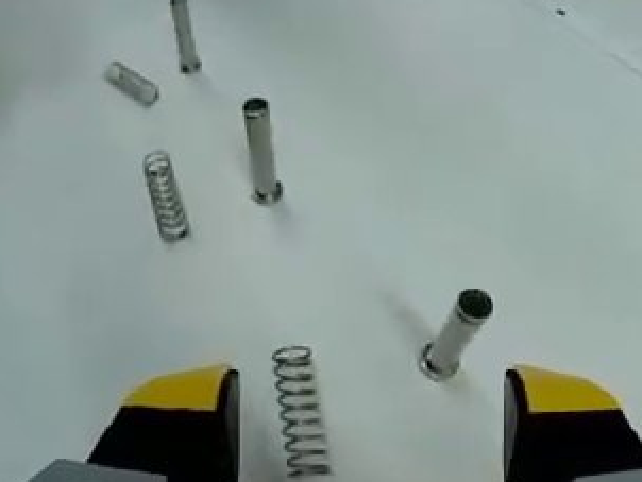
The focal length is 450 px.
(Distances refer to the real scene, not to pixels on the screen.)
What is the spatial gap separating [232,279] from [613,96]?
0.312 meters

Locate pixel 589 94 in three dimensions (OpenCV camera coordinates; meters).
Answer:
(0.207, -0.108, 0.289)

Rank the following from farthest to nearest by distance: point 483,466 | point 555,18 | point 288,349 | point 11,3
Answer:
1. point 11,3
2. point 555,18
3. point 288,349
4. point 483,466

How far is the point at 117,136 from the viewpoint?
0.259 meters

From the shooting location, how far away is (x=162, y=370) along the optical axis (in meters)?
0.178

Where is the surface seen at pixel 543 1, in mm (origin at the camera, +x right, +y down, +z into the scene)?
(236, -251, 386)

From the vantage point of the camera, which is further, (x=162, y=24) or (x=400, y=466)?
(x=162, y=24)

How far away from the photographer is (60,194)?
0.232 metres

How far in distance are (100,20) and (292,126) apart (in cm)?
25.5

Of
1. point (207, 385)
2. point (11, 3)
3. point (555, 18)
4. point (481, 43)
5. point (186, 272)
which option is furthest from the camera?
point (11, 3)

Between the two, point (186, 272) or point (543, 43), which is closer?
point (186, 272)

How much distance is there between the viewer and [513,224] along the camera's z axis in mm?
221

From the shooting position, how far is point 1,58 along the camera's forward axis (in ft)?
1.070

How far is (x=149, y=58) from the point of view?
311 mm

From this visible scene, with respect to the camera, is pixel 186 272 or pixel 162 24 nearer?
pixel 186 272

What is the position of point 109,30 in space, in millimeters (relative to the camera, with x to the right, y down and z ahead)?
(-194, -180, 339)

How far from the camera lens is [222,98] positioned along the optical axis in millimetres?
280

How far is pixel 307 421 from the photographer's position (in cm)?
16.8

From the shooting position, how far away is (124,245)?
0.214 m

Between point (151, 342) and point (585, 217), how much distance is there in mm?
232

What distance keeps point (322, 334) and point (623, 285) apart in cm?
15.7

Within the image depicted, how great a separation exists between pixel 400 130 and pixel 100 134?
0.627 ft

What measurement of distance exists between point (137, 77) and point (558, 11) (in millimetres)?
404
